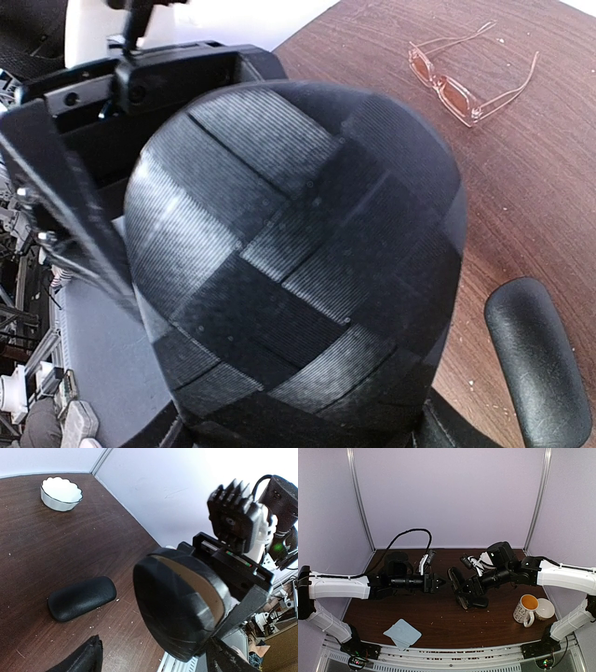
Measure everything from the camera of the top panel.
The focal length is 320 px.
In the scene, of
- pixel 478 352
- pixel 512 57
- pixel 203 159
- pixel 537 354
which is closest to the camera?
pixel 203 159

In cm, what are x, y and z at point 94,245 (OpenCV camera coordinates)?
(-5.1, 0.6, 6.6)

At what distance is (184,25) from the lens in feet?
1.627

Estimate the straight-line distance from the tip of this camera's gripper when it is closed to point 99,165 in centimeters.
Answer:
11.9

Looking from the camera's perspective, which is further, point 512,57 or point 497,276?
point 512,57

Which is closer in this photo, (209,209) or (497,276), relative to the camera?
(209,209)

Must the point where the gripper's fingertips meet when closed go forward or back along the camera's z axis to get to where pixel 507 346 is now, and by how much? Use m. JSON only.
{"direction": "forward", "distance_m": 0.108}

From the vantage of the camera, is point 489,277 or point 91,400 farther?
point 91,400

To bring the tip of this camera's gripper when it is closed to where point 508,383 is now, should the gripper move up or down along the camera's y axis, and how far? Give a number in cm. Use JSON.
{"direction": "down", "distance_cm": 7.4}

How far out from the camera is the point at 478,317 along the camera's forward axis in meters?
0.244

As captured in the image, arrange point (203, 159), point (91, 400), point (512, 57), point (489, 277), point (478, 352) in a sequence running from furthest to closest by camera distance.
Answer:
point (91, 400) > point (512, 57) > point (489, 277) > point (478, 352) > point (203, 159)

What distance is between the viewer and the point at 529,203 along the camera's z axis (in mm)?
256

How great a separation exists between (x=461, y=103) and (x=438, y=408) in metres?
0.354

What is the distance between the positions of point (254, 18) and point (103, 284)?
0.624 m

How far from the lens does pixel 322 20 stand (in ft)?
1.780

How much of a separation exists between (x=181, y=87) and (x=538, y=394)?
11.80 inches

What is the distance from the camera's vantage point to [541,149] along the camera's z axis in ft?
0.870

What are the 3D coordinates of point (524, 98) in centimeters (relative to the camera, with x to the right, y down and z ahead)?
(26.5, -14.7, 29.3)

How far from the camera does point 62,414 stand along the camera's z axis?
0.466 metres

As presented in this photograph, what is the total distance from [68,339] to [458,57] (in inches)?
36.09

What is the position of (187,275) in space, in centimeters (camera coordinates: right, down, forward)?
(-2.0, 0.9, 5.1)

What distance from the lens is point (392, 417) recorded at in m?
0.062

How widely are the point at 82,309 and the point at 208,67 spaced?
66.8cm

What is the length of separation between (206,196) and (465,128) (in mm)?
352

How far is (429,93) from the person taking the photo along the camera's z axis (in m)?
0.361

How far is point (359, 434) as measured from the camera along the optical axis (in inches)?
2.42

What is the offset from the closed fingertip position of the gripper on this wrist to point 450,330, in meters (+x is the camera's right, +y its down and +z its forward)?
(0.132, 0.043, 0.160)
